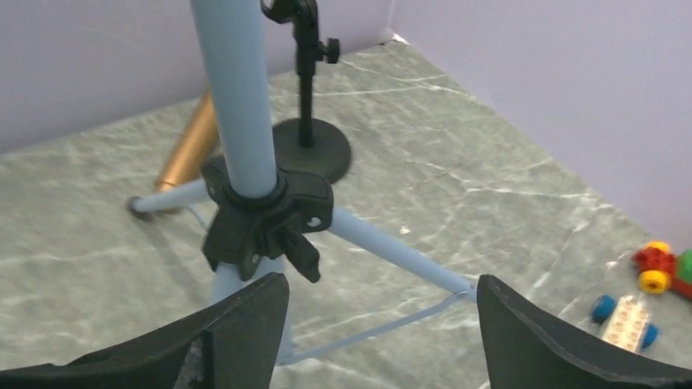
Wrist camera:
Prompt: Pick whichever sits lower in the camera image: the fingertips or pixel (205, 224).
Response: the fingertips

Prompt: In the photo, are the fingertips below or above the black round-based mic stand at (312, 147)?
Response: below

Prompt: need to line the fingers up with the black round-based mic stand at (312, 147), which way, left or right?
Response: left

